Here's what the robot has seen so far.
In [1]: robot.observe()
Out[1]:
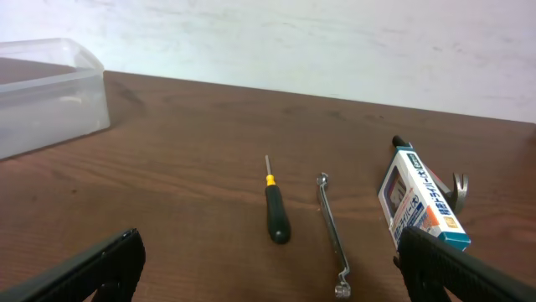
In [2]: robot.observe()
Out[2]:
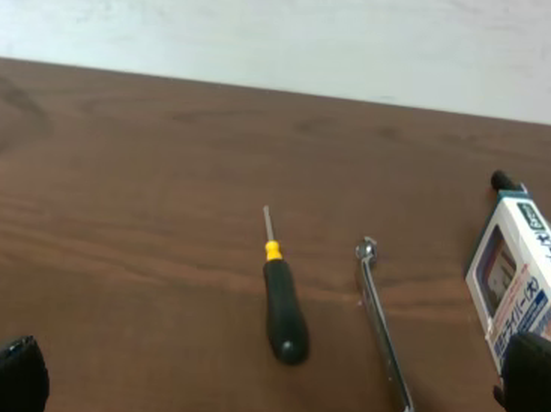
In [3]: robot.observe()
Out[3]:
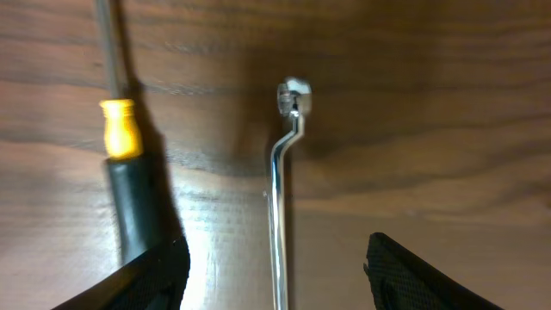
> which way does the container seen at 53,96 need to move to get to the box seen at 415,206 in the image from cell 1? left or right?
Right.
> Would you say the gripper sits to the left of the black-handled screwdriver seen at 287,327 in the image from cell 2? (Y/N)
Y.
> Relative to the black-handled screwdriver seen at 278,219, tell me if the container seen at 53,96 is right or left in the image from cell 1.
Left.
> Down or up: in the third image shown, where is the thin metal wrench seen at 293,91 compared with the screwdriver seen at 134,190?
Up.
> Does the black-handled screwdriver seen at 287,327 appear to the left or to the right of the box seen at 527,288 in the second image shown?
Left.
